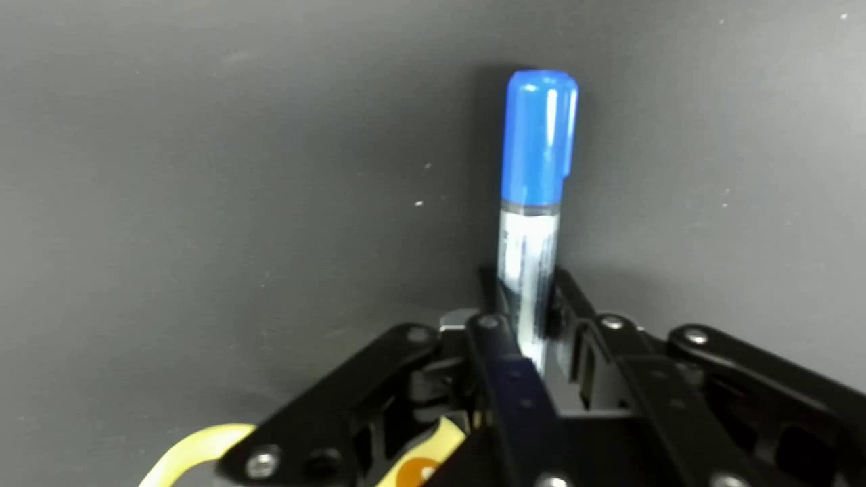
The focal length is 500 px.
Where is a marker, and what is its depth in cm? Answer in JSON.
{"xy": [542, 90], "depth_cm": 13.2}
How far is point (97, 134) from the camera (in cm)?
16.1
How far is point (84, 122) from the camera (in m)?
0.160
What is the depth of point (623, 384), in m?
0.100
